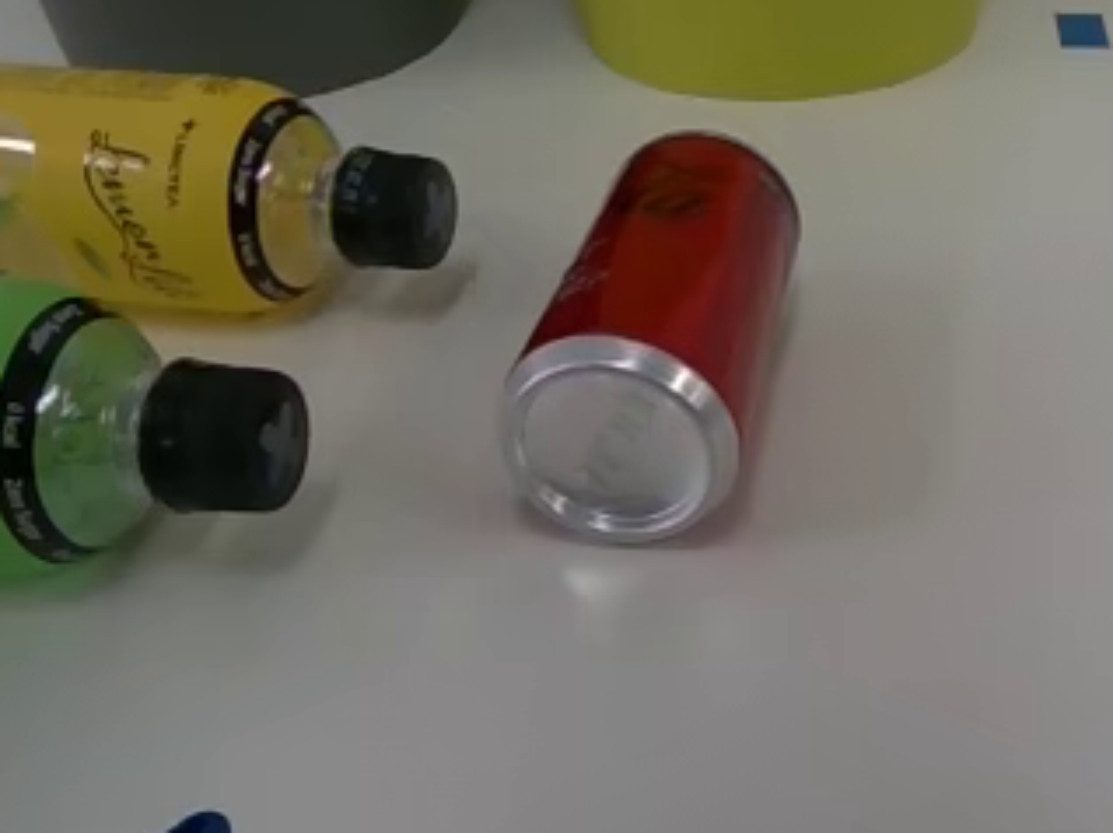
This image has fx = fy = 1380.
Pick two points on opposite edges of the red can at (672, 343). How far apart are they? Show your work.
Real span ≈ 5.1 cm
Edge pixels: (549, 305), (769, 374)
Span in the image = √((769 - 549)² + (374 - 305)²) = 231 px
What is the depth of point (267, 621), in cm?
28.7
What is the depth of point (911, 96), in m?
0.499
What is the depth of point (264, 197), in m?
0.351
